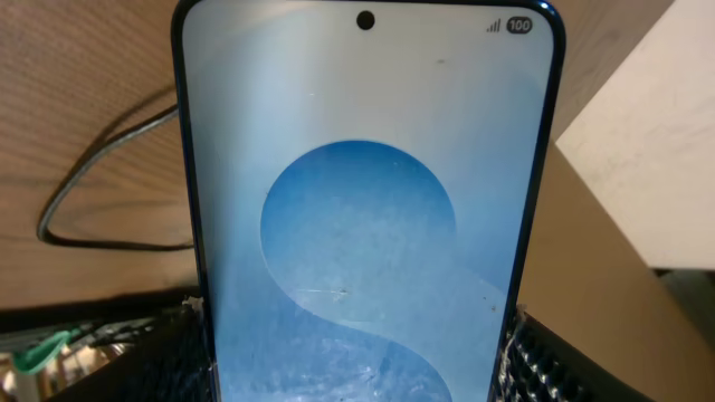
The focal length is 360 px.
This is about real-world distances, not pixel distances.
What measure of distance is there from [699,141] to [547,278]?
1.422ft

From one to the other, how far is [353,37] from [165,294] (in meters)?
0.53

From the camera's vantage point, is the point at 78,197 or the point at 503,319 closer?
the point at 503,319

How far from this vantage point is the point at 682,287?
76.3 cm

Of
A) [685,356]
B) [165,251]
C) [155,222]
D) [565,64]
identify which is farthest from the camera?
[685,356]

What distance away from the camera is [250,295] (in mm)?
85

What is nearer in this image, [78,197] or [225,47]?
[225,47]

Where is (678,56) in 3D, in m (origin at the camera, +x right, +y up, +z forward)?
(0.405, 0.184, 0.457)

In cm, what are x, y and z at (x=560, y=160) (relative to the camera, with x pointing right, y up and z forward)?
(49.4, 10.1, 89.1)

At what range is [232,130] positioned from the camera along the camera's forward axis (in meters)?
0.07

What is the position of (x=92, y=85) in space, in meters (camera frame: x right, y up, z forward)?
(-0.120, 0.052, 0.160)

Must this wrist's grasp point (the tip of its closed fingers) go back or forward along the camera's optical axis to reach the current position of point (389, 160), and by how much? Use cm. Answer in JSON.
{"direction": "back", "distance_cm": 2.0}

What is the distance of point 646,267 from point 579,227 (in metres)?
0.15

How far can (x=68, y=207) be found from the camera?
0.23 meters

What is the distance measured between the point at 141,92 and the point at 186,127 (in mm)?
129

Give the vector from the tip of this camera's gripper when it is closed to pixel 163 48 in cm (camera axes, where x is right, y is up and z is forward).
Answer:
(-8.7, 10.2, 6.5)

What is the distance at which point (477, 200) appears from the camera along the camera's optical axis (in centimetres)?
7.7

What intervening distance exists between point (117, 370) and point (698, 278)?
101.6 centimetres

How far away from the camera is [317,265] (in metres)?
0.08

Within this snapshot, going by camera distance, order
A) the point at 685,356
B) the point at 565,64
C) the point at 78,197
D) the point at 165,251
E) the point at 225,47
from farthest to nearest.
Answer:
the point at 685,356
the point at 565,64
the point at 165,251
the point at 78,197
the point at 225,47

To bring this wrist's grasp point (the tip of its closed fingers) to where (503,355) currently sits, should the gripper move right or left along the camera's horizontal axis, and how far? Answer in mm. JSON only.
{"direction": "right", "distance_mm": 37}

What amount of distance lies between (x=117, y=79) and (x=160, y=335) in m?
0.14

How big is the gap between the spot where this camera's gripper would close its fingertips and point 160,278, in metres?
0.42

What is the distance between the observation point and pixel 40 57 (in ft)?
0.46

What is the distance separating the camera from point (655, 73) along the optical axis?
504 mm

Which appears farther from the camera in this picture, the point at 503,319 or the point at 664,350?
the point at 664,350

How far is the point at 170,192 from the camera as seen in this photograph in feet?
0.89
